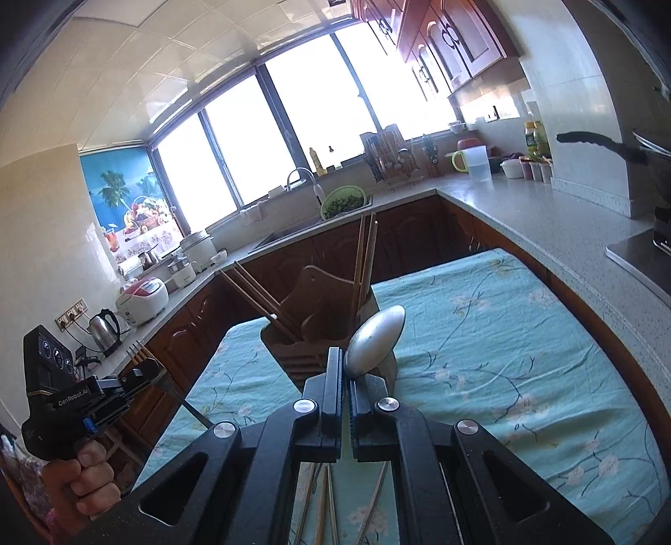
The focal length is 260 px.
Determine whether the spot at (387, 137) is located at a distance greater than 70 cm from the camera. (yes/no) Yes.
what's the real distance the spot at (166, 330) to the spot at (167, 260) That's roughly 80 cm.
Need to know the nearer one: the spot at (166, 330) or the spot at (295, 144). Closer: the spot at (166, 330)
How far does the camera sit from the spot at (235, 141)? Its depth is about 168 cm.
I need to know: is the spot at (167, 260) nearer the camera than the spot at (326, 222) is? (yes/no) No.
